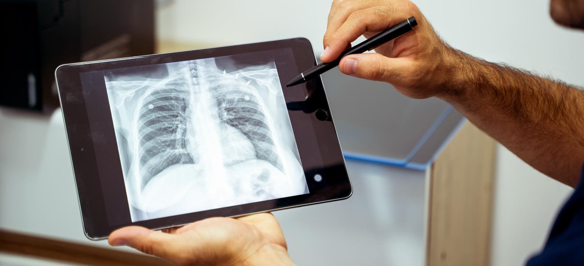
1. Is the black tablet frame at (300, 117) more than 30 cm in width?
No.
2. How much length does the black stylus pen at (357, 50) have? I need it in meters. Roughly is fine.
0.13 m end to end.
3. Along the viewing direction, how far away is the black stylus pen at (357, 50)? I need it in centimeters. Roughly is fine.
Depth: 62 cm.
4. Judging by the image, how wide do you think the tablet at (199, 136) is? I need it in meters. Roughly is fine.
Best guess: 0.14 m.
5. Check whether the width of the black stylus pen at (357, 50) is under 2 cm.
Yes.
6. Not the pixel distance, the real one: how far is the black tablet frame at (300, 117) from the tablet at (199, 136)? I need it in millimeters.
Just about 91 mm.
